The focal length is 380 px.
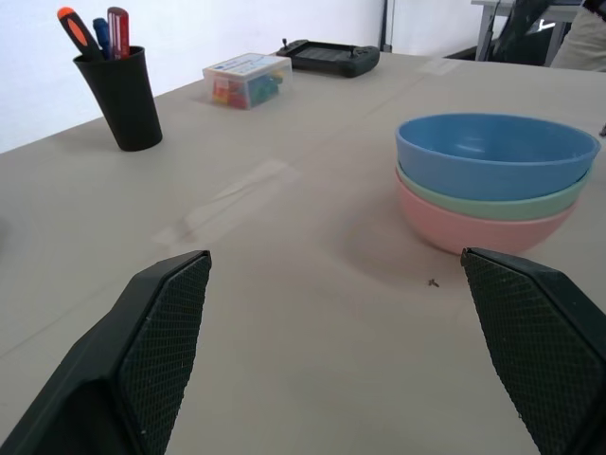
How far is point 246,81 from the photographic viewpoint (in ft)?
1.953

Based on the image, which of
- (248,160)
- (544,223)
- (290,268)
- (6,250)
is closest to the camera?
(544,223)

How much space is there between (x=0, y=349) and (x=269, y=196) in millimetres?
254

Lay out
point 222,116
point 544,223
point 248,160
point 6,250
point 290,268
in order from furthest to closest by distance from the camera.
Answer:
point 222,116
point 248,160
point 6,250
point 290,268
point 544,223

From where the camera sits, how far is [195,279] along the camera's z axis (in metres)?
0.092

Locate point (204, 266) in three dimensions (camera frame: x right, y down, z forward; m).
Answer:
(-0.026, 0.010, 0.099)

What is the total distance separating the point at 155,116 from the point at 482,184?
46.7cm

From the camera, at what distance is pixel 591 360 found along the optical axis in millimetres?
60

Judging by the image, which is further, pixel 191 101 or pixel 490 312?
pixel 191 101

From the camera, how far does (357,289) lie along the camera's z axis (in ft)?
0.910

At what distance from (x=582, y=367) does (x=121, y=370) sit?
0.242ft

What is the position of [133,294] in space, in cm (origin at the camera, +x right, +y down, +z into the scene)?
(-3.3, 1.3, 7.3)

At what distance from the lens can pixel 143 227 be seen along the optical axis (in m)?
0.372

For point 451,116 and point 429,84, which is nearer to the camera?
point 451,116

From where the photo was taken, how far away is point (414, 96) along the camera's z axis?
0.597 meters

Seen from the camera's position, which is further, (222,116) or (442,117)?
(222,116)

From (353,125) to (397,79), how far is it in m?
0.220

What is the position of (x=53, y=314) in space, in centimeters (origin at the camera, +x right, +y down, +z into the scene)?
(-19.7, 6.7, 29.2)

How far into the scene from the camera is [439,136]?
1.062 feet

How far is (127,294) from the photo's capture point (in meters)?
0.073

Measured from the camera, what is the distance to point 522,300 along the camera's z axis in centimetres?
7.7

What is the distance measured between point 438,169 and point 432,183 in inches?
0.46

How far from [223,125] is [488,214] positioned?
0.432 metres
